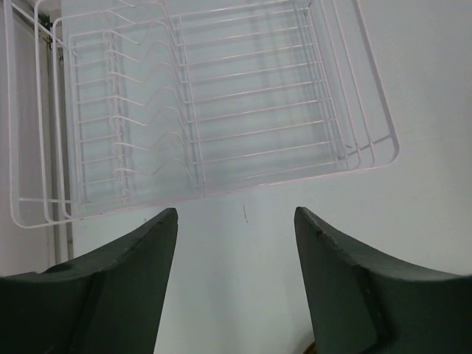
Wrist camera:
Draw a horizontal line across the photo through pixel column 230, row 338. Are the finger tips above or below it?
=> In the photo, the finger tips are above pixel column 230, row 338.
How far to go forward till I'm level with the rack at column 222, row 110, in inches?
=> Roughly 9.9 inches ahead of the tips.
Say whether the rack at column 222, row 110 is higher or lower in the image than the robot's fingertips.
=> The rack at column 222, row 110 is higher in the image.
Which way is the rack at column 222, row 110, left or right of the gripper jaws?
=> Hmm, left.
